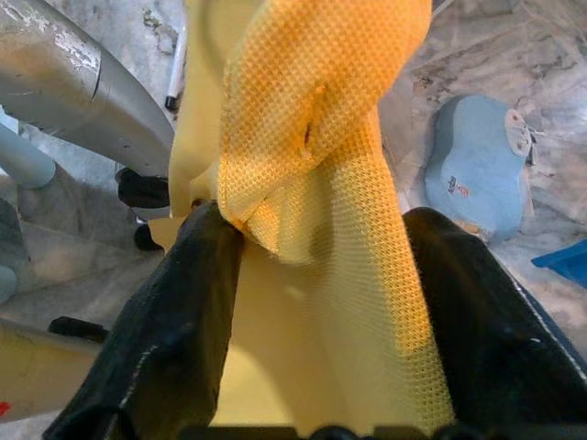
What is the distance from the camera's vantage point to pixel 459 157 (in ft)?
3.321

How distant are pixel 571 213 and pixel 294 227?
133.3 centimetres

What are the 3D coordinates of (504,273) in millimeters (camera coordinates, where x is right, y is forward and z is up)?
(36, 63, -10)

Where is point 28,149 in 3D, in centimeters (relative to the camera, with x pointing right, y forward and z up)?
(-57.0, 79.2, 13.7)

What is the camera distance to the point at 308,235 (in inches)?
3.16

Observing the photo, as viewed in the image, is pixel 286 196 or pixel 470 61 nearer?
pixel 286 196

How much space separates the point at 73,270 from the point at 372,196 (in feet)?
2.925

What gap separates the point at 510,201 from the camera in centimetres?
100.6

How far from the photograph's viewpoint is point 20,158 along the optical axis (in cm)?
77.4

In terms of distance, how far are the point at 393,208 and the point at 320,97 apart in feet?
0.076

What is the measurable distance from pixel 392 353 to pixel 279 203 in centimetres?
3.7

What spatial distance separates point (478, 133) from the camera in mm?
1053

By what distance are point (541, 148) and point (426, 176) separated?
0.465 metres

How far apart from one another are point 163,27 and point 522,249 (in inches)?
46.95

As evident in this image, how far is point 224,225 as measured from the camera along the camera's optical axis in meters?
0.080

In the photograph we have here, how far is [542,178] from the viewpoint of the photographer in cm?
114.0

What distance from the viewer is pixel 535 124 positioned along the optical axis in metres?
1.214

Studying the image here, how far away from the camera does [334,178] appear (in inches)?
2.69

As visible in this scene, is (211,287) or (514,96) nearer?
(211,287)

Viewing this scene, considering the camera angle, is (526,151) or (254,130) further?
(526,151)

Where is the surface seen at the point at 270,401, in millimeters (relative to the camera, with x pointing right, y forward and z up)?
(-8, 119, -60)
